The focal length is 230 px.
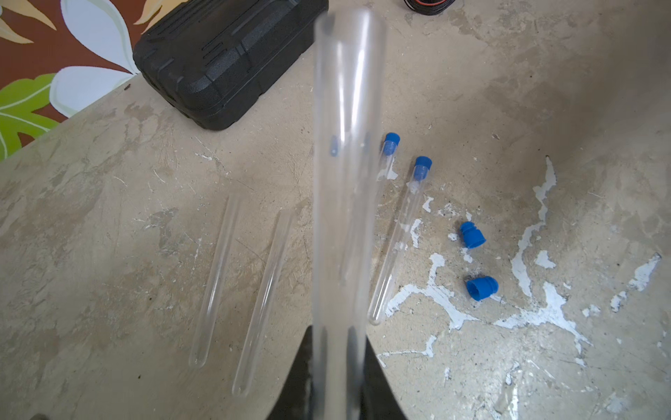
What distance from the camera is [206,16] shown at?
0.940 ft

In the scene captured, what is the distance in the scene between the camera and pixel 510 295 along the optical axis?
0.663ft

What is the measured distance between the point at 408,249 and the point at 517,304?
0.318ft

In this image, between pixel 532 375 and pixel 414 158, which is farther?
pixel 414 158

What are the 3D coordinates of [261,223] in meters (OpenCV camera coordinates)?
(-0.077, 0.016, 0.249)

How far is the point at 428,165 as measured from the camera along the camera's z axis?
0.244 meters

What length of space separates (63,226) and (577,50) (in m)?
0.659

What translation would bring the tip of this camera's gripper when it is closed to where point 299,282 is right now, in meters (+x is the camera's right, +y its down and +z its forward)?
(-0.033, 0.016, 0.127)

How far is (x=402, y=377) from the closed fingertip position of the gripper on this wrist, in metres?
0.131

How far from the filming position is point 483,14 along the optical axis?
0.344 metres

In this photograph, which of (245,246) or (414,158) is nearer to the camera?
(245,246)

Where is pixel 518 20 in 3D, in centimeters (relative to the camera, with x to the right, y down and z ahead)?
(26.0, -24.7, 33.2)

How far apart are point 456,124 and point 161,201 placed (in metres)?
0.350

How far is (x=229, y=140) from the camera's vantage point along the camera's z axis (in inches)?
11.67

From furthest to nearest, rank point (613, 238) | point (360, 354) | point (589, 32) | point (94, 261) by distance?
point (589, 32) → point (94, 261) → point (613, 238) → point (360, 354)

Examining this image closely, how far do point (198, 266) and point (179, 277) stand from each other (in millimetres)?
20

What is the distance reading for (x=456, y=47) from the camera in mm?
323

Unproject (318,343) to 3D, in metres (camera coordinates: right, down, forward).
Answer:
(-0.005, 0.043, 0.079)

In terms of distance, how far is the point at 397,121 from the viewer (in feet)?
0.930

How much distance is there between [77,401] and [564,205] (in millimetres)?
469

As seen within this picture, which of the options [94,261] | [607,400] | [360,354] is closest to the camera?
[360,354]

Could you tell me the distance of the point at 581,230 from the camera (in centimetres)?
21.7

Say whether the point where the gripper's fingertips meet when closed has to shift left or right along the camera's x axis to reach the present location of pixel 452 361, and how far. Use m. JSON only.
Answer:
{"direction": "right", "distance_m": 0.095}

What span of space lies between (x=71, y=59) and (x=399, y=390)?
1.779 ft

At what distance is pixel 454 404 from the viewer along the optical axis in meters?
0.178

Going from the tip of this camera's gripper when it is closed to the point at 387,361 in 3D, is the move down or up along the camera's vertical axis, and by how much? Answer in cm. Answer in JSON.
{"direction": "down", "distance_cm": 6.7}

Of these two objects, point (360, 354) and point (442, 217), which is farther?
point (442, 217)
